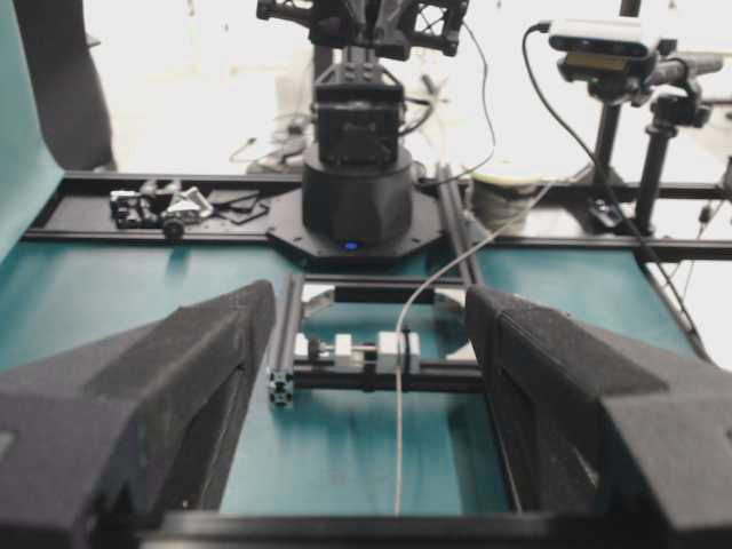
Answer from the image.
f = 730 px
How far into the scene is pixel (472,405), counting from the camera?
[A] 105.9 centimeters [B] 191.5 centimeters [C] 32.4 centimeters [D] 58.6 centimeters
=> [D] 58.6 centimeters
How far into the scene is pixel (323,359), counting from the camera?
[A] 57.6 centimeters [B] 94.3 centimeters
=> [A] 57.6 centimeters
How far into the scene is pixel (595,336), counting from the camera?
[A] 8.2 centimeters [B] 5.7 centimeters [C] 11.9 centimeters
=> [C] 11.9 centimeters
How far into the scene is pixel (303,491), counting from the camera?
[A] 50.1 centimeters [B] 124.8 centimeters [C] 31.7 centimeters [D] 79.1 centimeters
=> [A] 50.1 centimeters
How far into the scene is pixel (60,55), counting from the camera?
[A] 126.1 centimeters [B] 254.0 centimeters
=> [A] 126.1 centimeters
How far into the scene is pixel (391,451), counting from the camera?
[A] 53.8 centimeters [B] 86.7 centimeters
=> [A] 53.8 centimeters
